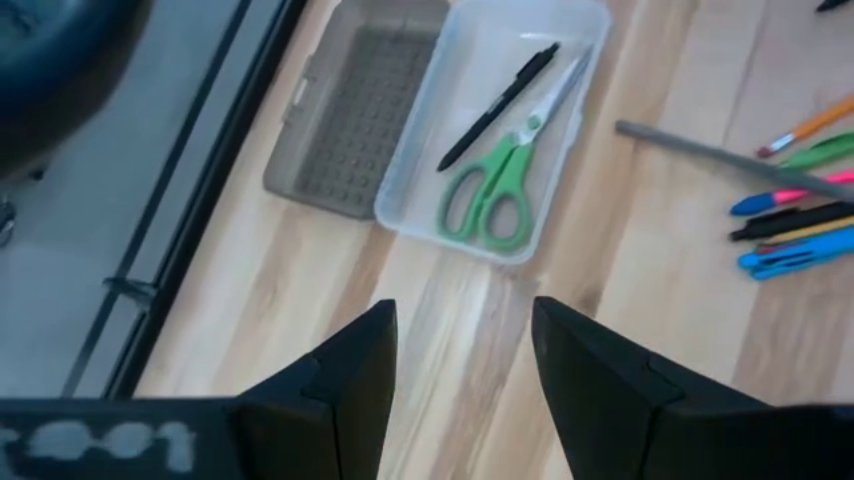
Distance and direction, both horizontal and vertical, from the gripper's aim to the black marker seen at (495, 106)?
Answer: Needs 1.7 in to the right and 1.6 in up to point at the black marker seen at (495, 106).
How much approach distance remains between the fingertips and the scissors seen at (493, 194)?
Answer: The scissors seen at (493, 194) are 9.4 in ahead.
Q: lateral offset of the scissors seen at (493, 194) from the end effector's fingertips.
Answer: Estimate: 1.5 in to the right.
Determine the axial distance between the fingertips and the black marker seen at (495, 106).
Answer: 11.1 in ahead.
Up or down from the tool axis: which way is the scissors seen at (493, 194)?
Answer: To aim directly at the scissors seen at (493, 194), the end effector must shift, in its own frame, down.
